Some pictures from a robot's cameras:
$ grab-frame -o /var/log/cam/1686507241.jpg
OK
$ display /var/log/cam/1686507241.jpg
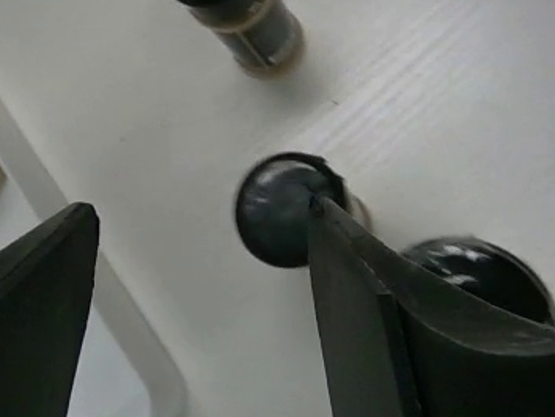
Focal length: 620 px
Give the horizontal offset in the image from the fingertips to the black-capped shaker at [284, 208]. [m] 0.026 to the right
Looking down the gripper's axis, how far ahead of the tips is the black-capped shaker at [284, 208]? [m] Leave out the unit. 0.037
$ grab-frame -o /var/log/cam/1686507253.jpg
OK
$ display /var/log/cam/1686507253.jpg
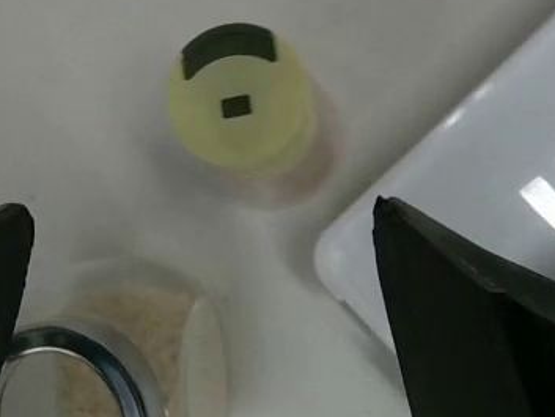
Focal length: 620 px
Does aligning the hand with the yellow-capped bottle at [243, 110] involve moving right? Yep.
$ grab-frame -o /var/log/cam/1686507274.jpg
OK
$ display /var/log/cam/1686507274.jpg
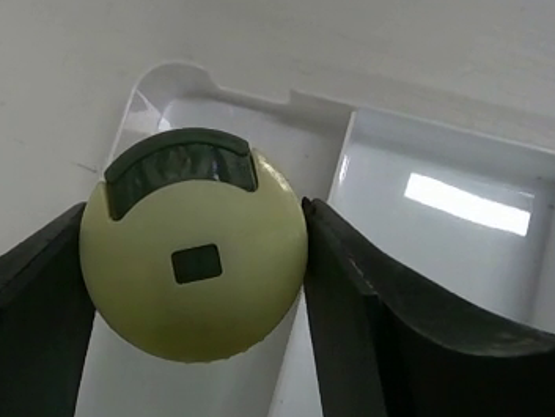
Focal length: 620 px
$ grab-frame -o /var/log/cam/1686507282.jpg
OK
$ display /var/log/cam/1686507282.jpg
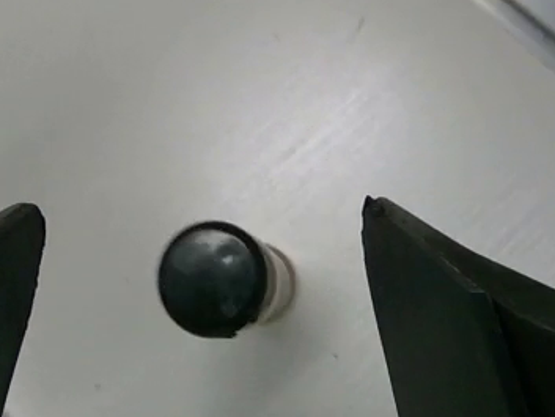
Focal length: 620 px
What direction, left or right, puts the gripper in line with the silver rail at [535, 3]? right
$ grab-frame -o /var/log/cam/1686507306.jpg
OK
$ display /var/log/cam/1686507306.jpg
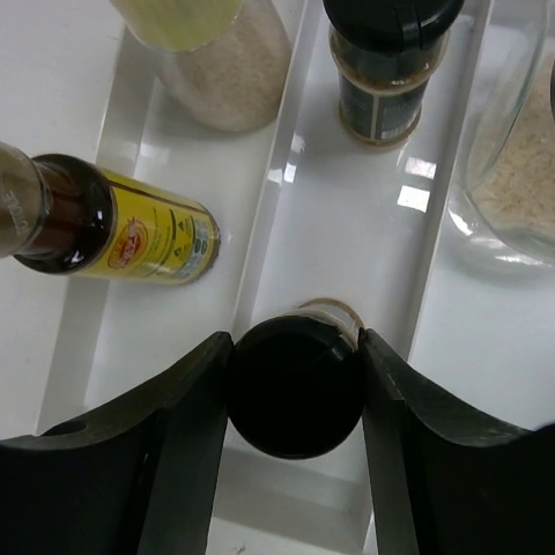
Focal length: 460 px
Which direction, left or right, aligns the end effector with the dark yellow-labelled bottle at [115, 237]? left
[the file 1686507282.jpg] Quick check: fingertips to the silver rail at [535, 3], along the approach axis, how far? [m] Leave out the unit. 0.176
